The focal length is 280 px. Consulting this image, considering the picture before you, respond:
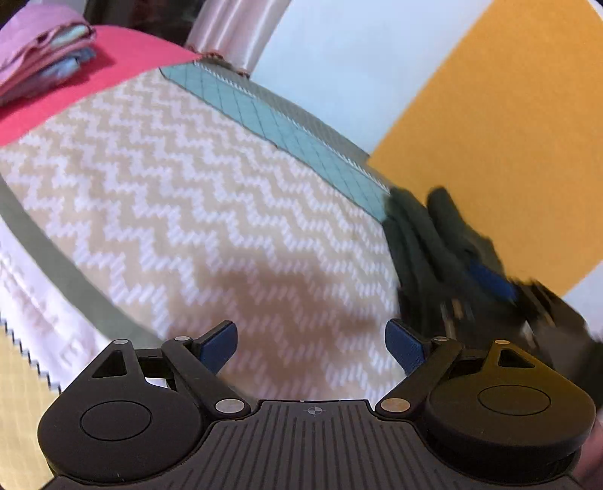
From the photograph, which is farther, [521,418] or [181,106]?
[181,106]

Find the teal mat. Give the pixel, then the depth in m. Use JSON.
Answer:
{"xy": [286, 132], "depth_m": 0.380}

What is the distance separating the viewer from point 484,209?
47.0 cm

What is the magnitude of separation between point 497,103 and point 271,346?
493 mm

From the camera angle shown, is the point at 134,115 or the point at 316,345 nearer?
the point at 316,345

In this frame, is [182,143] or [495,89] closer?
[182,143]

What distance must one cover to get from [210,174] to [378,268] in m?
0.209

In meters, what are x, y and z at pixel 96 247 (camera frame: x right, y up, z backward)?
(-0.158, 0.006, -0.158)

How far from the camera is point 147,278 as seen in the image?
0.561 feet

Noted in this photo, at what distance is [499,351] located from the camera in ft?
0.259

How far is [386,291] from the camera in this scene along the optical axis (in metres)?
0.298

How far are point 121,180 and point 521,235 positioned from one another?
670mm

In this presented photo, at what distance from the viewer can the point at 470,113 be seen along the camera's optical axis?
0.374 m

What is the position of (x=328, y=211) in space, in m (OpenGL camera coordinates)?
(0.017, 0.052, -0.326)

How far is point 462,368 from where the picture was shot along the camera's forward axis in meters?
0.084

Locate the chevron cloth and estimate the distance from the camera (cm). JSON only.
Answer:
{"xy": [181, 211], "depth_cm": 21.9}

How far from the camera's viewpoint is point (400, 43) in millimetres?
351

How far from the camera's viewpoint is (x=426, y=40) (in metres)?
0.334

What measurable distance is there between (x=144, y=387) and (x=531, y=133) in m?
0.585
